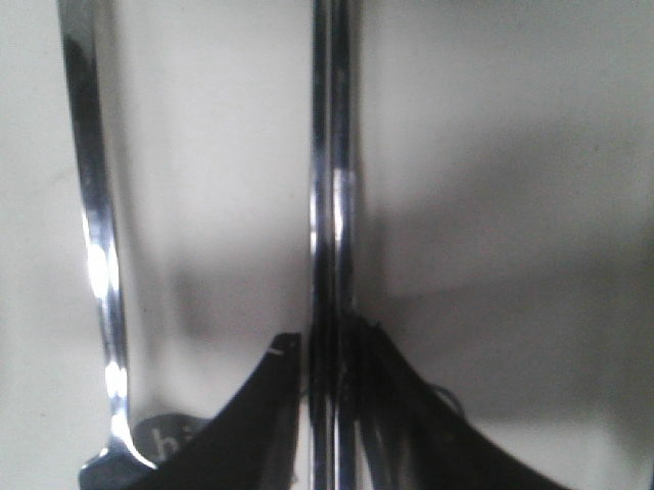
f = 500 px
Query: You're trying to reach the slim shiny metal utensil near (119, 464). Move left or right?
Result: Left.
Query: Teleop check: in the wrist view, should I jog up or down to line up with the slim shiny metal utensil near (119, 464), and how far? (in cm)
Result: Down by 3.0 centimeters.
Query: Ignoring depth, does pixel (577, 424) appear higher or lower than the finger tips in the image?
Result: Lower.
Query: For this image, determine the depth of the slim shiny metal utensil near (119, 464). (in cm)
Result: 13.0 centimeters.
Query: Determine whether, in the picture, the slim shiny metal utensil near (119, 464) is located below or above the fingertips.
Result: Below.
